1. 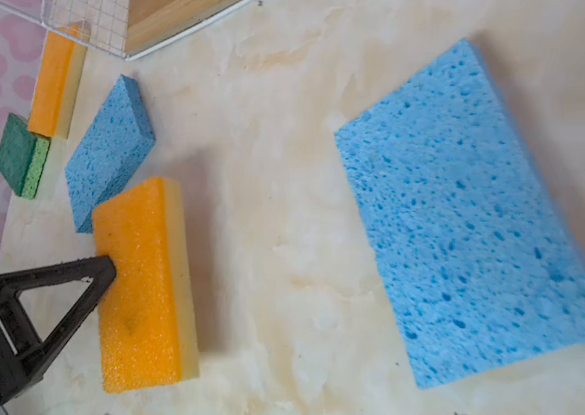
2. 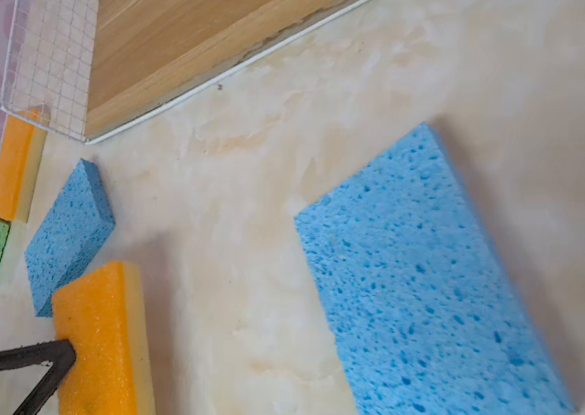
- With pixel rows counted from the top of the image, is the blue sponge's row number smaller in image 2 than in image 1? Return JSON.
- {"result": "no"}
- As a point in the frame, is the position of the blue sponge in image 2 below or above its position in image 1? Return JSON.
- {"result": "below"}
